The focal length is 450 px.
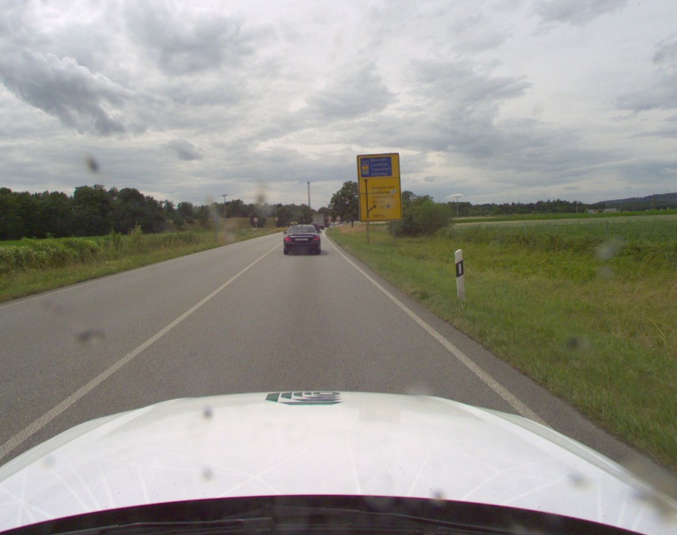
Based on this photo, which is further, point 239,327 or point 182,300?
point 182,300

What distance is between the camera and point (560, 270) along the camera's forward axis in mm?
14283

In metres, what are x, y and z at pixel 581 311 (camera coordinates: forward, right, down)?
(8.60, 4.24, 0.72)

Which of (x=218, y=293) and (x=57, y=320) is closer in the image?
(x=57, y=320)

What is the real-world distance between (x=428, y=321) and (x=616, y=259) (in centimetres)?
999

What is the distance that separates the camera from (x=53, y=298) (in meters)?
9.57

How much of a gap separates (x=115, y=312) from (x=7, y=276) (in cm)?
984

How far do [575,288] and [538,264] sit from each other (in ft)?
13.7

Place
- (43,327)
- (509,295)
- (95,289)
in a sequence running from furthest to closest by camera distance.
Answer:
(95,289)
(509,295)
(43,327)

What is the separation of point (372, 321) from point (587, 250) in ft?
42.9

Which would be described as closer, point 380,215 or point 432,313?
point 432,313

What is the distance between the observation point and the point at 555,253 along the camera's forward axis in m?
17.9

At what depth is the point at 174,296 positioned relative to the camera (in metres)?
9.81

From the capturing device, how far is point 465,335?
6410 millimetres

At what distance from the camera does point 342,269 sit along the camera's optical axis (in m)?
15.2

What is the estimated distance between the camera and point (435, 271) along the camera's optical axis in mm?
14835

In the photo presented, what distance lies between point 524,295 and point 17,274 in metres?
16.1

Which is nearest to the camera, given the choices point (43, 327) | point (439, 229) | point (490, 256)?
point (43, 327)

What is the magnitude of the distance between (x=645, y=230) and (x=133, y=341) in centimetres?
3276

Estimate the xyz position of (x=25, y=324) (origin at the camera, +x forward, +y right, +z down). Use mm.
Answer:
(7009, -5072, 914)

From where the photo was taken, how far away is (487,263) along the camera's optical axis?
643 inches

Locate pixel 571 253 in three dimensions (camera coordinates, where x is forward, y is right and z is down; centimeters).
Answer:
(1721, 829, -57)

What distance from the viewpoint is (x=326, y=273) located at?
14.1m
